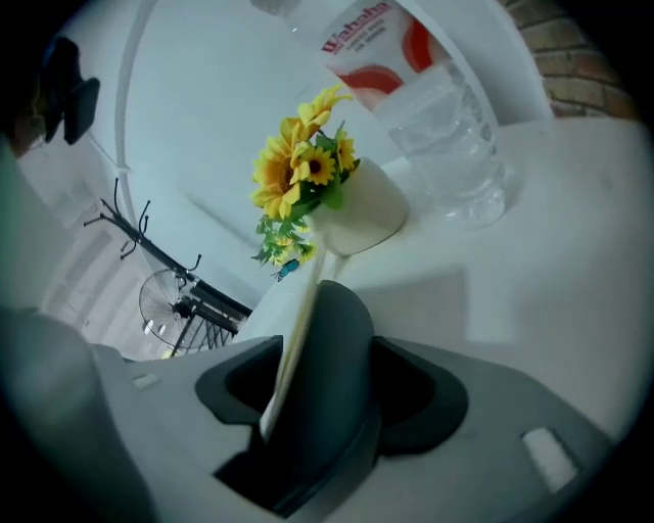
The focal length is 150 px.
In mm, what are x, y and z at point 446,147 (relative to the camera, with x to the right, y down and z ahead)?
(67, -64, 62)

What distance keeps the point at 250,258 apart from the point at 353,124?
966mm

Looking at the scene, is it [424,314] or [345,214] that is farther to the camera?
[345,214]

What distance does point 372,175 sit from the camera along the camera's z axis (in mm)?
142

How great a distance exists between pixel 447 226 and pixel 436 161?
63mm

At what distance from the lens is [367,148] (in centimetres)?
42.0

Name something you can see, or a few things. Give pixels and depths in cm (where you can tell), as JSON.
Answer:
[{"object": "plastic water bottle", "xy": [439, 111]}, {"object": "sunflower vase", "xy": [346, 220], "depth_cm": 15.4}]

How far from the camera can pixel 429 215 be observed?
13.6cm

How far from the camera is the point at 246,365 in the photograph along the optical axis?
0.07 meters

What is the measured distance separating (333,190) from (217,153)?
2.413 ft

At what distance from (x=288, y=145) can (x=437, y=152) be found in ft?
0.35

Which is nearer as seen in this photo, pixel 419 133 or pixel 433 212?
pixel 419 133

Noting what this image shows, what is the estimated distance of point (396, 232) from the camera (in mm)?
160

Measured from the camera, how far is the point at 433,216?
0.13 meters

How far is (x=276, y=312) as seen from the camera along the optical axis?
274 mm

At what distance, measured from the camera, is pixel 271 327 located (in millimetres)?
248

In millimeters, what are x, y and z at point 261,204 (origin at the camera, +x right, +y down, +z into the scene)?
(-62, -53, 135)
